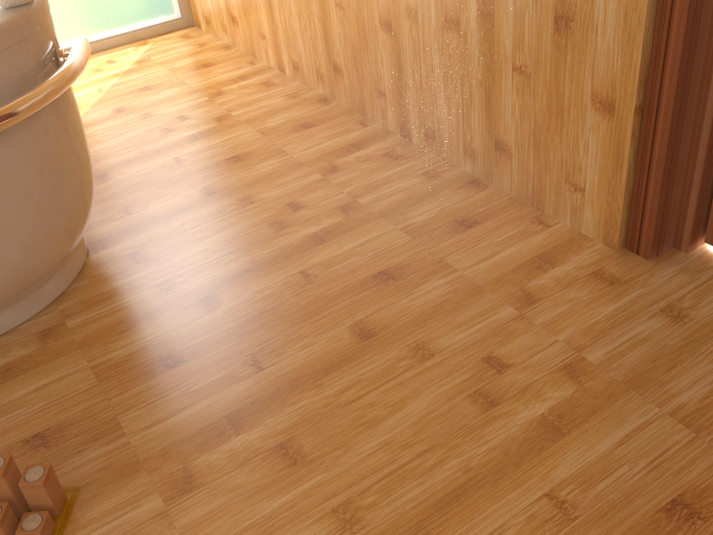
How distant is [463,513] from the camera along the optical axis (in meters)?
1.26

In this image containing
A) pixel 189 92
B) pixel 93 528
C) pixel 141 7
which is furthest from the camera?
pixel 141 7

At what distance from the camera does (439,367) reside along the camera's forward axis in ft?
5.06

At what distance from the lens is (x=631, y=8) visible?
150 cm

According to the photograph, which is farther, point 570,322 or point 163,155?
point 163,155

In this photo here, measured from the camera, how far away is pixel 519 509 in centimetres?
125

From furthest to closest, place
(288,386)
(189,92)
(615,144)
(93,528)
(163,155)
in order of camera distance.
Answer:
(189,92), (163,155), (615,144), (288,386), (93,528)

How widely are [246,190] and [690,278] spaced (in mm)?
1226

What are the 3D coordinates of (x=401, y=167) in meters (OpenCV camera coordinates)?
(0.14, -0.30, 2.25)

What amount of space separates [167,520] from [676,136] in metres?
1.27

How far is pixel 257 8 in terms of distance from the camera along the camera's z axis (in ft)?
9.71

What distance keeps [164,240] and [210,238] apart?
131 mm

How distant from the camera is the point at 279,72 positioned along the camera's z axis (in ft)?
9.85

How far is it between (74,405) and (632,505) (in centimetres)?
108

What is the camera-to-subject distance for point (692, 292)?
5.45 feet

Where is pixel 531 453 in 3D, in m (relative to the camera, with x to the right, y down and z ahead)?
(0.31, 0.33, 1.34)

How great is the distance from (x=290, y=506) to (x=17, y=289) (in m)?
0.83

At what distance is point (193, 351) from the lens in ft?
5.43

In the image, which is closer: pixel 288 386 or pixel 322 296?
pixel 288 386

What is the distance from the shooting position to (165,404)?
5.02 feet

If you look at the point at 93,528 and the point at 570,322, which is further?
the point at 570,322

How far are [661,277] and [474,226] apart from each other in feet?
1.55

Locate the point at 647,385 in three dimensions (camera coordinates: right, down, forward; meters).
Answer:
(0.56, 0.23, 1.45)
